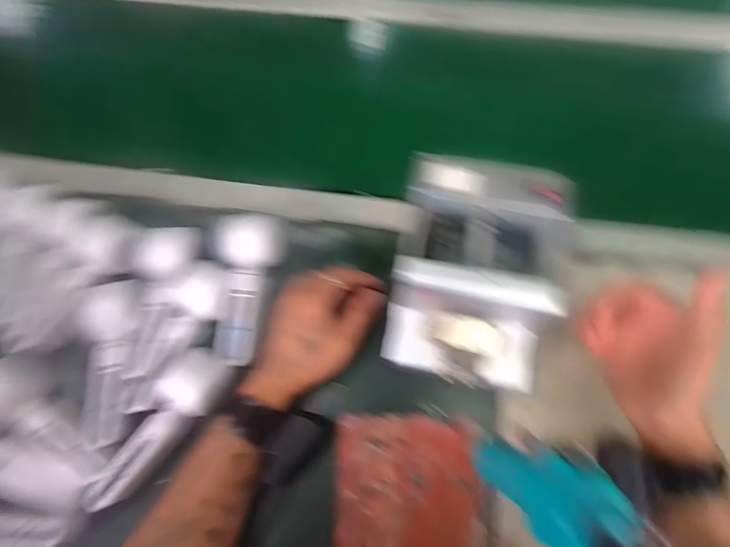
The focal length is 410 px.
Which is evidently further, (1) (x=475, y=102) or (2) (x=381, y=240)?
(1) (x=475, y=102)

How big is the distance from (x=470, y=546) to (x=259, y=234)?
363 mm

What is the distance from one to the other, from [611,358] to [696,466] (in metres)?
0.098

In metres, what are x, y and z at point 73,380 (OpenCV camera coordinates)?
(-0.315, 0.116, 0.446)

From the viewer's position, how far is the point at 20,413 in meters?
0.418

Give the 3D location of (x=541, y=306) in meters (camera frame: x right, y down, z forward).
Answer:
(0.137, 0.026, 0.320)

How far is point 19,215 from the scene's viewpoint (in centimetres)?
47.4

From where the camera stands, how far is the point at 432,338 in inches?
14.99

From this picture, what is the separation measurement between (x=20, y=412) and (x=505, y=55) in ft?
2.347

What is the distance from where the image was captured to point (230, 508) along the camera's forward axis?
14.60 inches

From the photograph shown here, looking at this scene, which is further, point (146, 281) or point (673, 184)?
point (673, 184)

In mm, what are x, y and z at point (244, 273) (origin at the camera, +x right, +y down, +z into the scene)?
(-133, 0, 456)

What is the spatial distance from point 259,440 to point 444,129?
0.492 m

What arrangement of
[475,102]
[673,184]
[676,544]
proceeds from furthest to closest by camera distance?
[673,184] > [475,102] > [676,544]

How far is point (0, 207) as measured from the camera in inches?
18.78

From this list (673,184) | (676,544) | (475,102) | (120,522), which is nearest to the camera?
(676,544)

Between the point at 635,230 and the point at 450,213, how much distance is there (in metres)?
0.306

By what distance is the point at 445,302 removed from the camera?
0.390 meters

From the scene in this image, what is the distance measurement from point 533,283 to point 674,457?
0.183 m

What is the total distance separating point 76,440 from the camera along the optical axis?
0.403 m

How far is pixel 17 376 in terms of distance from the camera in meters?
0.430

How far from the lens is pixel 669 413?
0.335m

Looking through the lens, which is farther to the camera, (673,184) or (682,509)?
(673,184)
